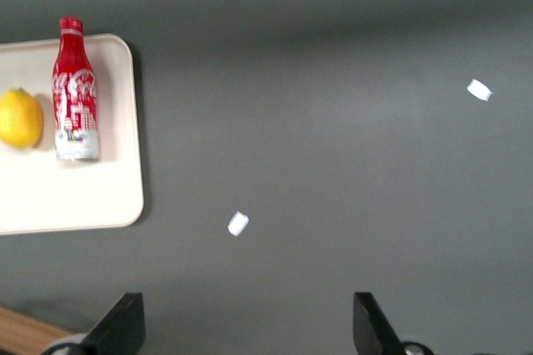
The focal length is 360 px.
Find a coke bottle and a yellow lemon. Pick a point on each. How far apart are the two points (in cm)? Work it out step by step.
Coke bottle: pixel (74, 93), depth ≈ 46.5 cm
Yellow lemon: pixel (18, 118), depth ≈ 47.2 cm
Gap in the image plane ≈ 8.5 cm
Depth gap = 47.2 - 46.5 = 0.7 cm
Straight-line distance = √(gap in the image plane² + depth gap²) = √(8.5² + 0.7²) = 8.5 cm
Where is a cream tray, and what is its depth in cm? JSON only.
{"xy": [51, 195], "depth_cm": 50.8}
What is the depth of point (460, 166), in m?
0.486
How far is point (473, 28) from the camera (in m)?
0.486
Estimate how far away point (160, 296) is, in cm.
50.3
